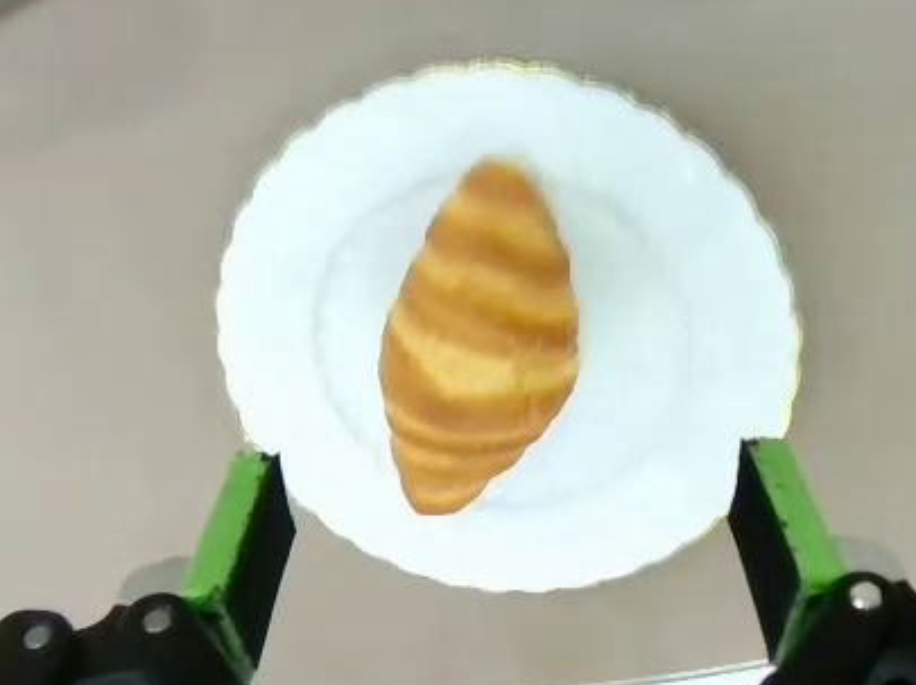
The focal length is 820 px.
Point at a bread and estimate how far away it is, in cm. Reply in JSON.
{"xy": [478, 349], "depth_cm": 26.2}
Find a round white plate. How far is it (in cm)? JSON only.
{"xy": [679, 276], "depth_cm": 28.2}
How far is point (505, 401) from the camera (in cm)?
26.8
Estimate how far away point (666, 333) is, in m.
0.29
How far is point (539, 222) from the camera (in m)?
0.27
